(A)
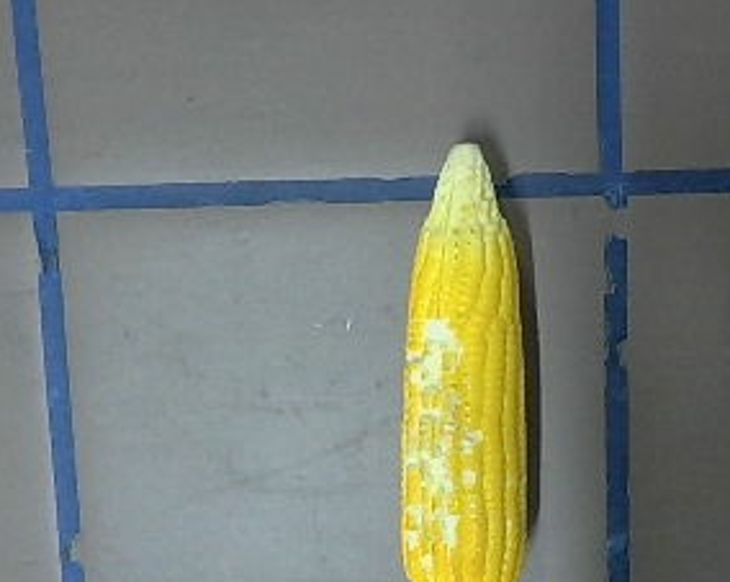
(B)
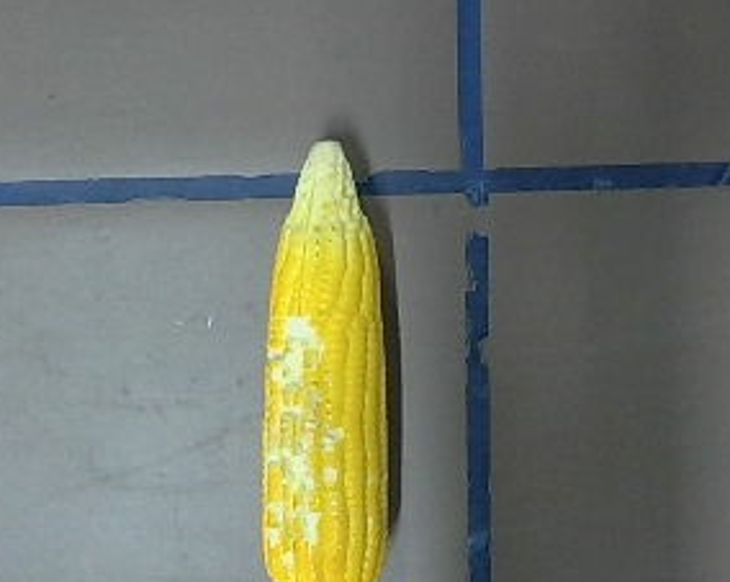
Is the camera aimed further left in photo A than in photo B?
yes

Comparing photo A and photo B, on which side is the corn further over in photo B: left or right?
left

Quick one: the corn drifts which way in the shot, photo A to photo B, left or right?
left

